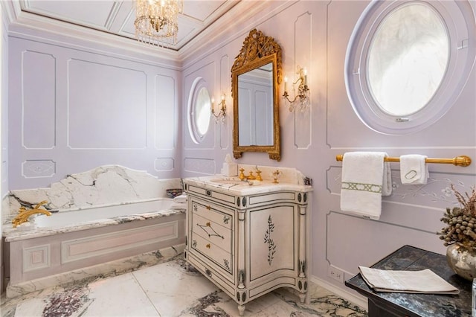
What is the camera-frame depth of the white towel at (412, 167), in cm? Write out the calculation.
Opposite edges: (414, 154), (414, 184)
Actual size across the line of sight ≈ 18.1 cm
Size in pixels = 184 - 154 = 30 px
Focal length ≈ 250 px
Distance = focal length · actual size / size in pixels = 250 · 18.1 / 30 = 150.8 cm
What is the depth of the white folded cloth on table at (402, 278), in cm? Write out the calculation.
Opposite edges: (358, 267), (459, 292)
Actual size across the line of sight ≈ 40.2 cm
Size in pixels = √((459 - 358)² + (292 - 267)²) = 104 px
Distance = focal length · actual size / size in pixels = 250 · 40.2 / 104 = 96.6 cm
